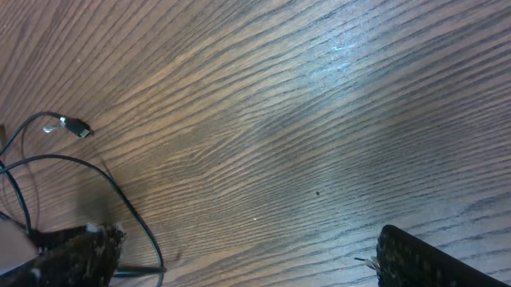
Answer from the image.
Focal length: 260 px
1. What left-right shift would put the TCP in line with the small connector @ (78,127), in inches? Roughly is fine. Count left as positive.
7
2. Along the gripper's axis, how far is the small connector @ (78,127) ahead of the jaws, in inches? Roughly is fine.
7
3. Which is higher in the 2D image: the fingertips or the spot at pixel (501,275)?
the fingertips
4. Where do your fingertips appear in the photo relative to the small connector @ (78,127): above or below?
below
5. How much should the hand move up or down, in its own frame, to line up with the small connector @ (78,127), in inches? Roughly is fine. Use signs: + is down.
1
